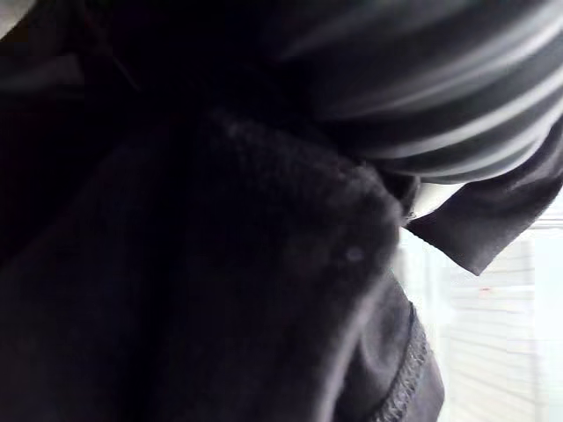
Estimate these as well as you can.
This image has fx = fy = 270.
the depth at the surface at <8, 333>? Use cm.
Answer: 5
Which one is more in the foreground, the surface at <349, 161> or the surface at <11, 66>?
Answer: surface at <349, 161>
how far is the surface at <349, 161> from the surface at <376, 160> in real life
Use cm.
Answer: 1
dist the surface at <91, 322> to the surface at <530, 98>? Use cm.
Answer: 10
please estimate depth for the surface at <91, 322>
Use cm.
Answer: 5
